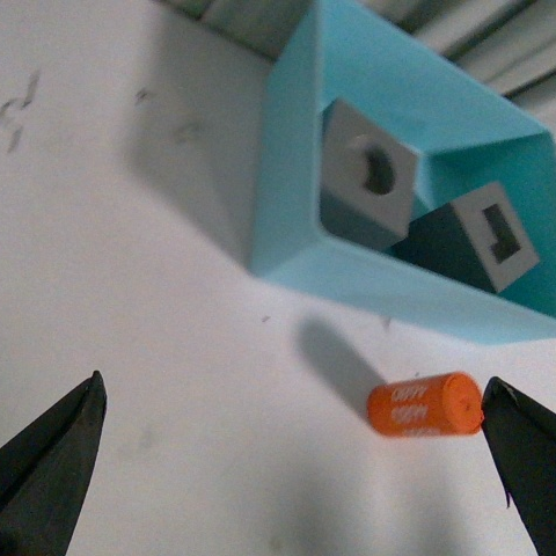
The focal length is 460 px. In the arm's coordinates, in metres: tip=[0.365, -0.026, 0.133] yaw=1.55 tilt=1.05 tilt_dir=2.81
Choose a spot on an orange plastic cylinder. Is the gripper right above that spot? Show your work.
Orange plastic cylinder: at (432, 405)
Spot straight below the gripper: (76, 457)
Gap right in the image ≈ 0.225 m
Gap up in the image ≈ 0.043 m
Image right, in the arm's axes = (cos(yaw), sin(yaw)) = (cos(1.55), sin(1.55)) = (0.021, 1.000)
Image up, in the arm's axes = (-sin(yaw), cos(yaw)) = (-1.000, 0.021)
Move = gap right · image right + gap up · image up = 0.225 · (0.021, 1.000) + 0.043 · (-1.000, 0.021) = (-0.038, 0.226) m
Goal = tip + move = (0.365, -0.026) + (-0.038, 0.226) = (0.327, 0.200) m
Length of the move = √((-0.038)² + 0.226²) = 0.229 m
Lined up (within 0.02 m)? 0.229 ≥ 0.02, so no
